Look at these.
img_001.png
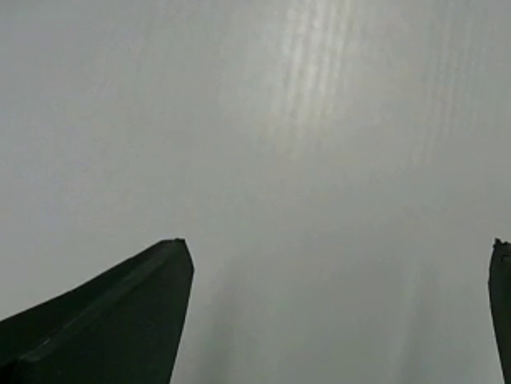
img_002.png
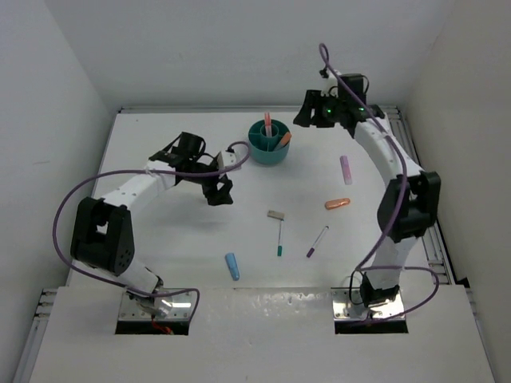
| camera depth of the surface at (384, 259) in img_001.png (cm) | 26 |
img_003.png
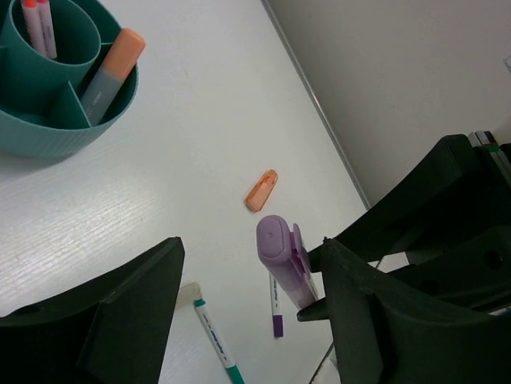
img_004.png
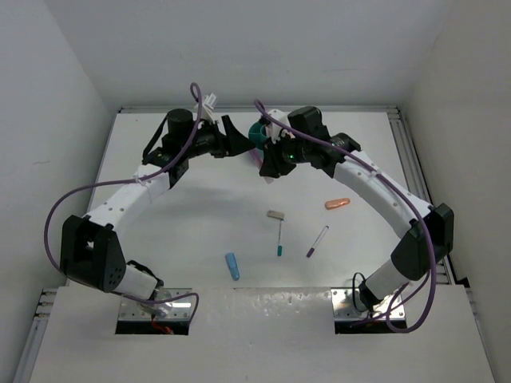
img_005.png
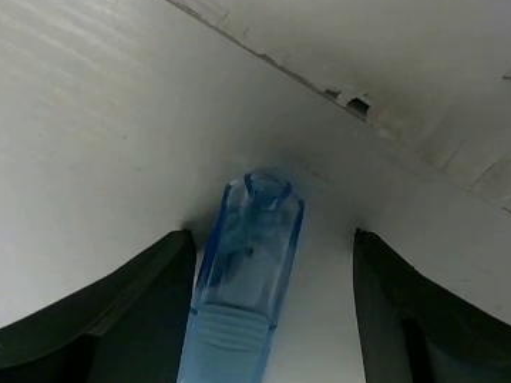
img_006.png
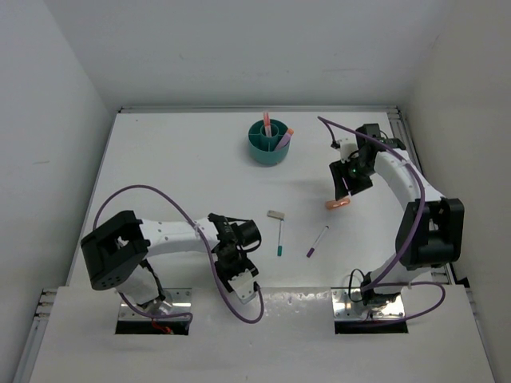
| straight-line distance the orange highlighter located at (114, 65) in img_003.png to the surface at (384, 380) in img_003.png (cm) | 34 |
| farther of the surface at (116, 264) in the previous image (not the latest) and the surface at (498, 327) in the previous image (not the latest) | surface at (116, 264) in the previous image (not the latest) |
